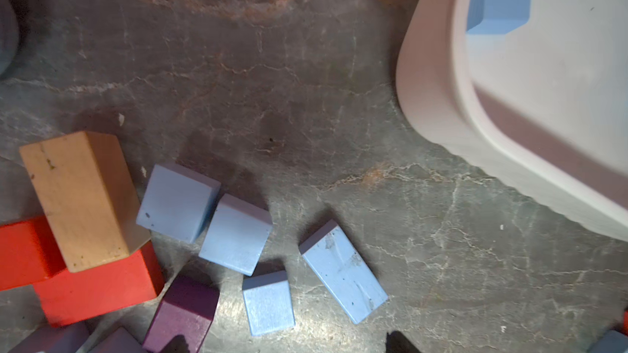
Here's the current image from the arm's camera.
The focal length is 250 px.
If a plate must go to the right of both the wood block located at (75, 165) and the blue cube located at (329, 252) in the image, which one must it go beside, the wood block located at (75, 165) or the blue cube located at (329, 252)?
the blue cube
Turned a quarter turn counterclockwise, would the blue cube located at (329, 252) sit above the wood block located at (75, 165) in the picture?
yes
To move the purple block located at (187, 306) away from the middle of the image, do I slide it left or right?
left
